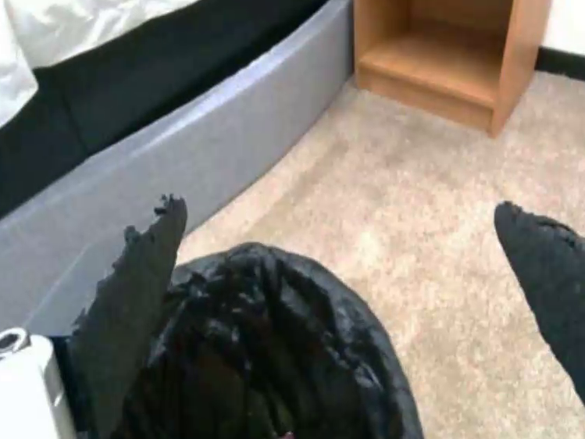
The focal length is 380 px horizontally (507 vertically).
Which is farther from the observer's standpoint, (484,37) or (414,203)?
(484,37)

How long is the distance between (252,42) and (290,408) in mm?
570

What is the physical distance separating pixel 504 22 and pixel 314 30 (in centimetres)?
53.7

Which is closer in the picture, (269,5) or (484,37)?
(269,5)

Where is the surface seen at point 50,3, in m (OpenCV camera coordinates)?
(-0.311, -0.209, 0.500)

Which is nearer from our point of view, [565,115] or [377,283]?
[377,283]

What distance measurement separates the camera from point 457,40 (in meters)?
1.028

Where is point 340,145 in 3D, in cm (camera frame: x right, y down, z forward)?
(11.8, -13.4, 91.2)

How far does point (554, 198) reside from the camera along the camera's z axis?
2.361ft

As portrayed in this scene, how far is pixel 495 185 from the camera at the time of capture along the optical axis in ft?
2.503

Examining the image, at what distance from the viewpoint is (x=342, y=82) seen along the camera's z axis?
104.9 centimetres

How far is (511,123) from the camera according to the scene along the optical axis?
884 mm

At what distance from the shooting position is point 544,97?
3.055 ft

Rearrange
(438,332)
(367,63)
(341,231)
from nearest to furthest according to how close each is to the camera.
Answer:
(438,332) → (341,231) → (367,63)

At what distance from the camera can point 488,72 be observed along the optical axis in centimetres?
90.5

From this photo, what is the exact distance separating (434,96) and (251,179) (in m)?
0.479

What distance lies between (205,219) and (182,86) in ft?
0.674

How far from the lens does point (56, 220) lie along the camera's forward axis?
627 mm

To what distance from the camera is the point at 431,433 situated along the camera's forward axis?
1.633 ft

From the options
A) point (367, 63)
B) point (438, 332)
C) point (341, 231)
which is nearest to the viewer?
point (438, 332)

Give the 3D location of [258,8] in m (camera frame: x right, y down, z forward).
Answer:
(-0.070, -0.335, 0.803)

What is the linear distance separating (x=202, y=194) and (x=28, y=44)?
34.8 centimetres

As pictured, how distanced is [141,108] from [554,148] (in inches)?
33.86
